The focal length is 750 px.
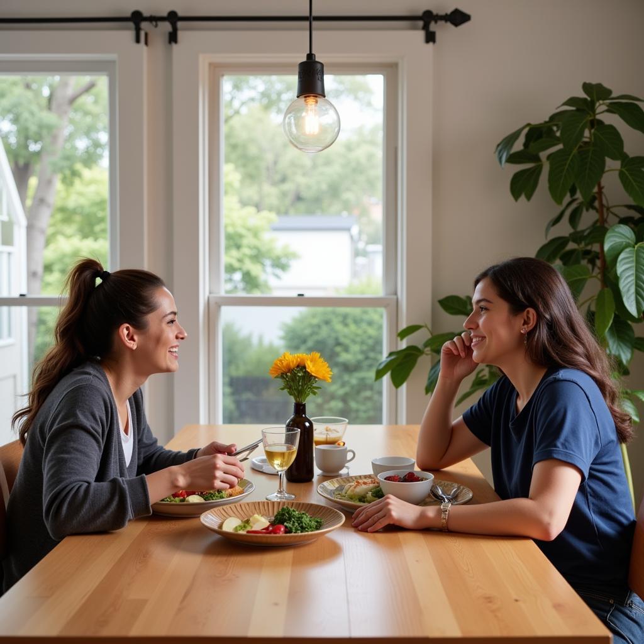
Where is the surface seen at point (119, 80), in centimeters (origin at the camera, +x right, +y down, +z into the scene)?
(-88, -105, 325)

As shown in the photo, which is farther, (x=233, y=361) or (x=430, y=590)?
(x=233, y=361)

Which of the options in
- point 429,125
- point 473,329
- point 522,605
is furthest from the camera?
point 429,125

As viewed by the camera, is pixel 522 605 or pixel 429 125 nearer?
pixel 522 605

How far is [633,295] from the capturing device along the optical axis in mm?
2506

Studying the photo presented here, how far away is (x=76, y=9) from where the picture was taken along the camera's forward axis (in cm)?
325

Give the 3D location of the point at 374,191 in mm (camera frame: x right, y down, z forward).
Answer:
(244, -606, 3463)

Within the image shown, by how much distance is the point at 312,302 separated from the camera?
345 cm

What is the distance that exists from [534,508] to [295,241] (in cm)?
227

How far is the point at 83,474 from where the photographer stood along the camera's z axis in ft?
4.68

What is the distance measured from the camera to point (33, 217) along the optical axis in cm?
349

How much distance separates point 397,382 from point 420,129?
3.63ft

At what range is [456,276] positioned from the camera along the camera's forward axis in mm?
3305

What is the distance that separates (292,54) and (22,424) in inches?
83.8

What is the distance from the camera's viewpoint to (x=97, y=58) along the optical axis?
131 inches

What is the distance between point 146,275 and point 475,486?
37.5 inches

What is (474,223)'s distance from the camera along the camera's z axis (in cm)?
329

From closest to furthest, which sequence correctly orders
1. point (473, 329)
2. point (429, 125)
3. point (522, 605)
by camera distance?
point (522, 605), point (473, 329), point (429, 125)

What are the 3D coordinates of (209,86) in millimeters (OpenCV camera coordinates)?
(-516, -1076, 3408)

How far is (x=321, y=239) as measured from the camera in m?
3.49

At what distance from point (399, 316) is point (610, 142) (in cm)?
115

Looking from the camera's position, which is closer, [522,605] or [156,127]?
[522,605]

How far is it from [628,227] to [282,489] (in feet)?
5.70
